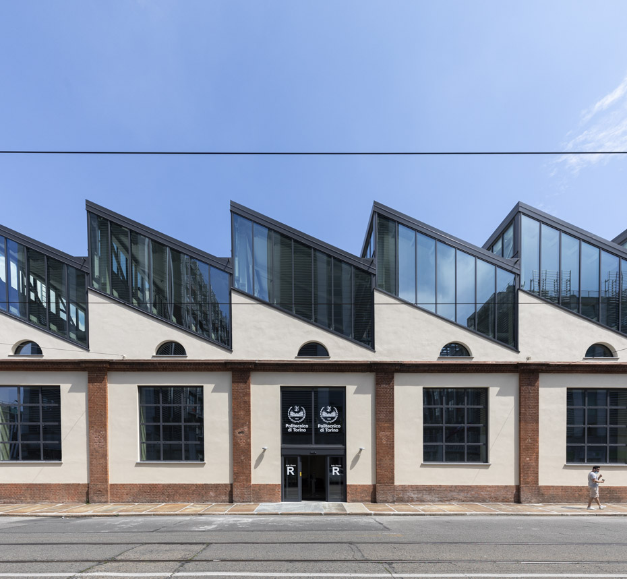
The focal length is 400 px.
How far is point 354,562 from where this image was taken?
361 inches

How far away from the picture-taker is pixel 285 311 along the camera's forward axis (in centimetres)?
1836

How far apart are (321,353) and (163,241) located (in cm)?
895

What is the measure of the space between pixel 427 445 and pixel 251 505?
803cm

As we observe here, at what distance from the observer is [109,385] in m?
18.0

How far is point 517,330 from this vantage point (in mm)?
18344

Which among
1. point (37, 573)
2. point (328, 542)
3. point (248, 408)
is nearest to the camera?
point (37, 573)

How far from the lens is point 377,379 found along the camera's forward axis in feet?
58.7

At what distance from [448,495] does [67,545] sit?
1429 cm

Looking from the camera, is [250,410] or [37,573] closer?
[37,573]

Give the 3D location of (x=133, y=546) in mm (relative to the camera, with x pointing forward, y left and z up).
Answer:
(10398, 4636, -6620)

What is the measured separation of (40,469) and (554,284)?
2441 cm

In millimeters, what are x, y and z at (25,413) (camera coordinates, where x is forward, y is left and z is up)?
(18062, 12868, -5539)

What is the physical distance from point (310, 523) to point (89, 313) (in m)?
13.0

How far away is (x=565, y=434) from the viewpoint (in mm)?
17766

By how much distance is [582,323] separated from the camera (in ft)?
60.2

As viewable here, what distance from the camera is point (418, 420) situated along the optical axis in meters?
17.9

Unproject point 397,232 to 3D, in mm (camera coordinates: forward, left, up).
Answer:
(18891, -3919, 2676)

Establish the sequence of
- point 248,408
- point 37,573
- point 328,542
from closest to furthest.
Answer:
point 37,573 < point 328,542 < point 248,408

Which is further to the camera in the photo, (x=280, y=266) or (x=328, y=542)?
(x=280, y=266)

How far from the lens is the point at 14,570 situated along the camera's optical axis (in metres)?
8.61

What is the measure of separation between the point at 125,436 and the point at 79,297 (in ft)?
21.8
